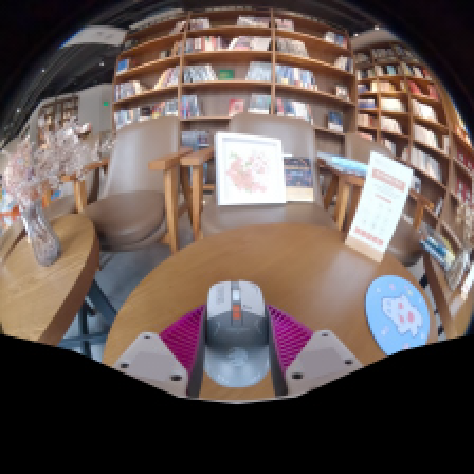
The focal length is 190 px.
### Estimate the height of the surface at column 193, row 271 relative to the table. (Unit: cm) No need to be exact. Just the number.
0

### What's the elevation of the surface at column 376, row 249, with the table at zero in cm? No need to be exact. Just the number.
2

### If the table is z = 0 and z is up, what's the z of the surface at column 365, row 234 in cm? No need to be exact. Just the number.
4

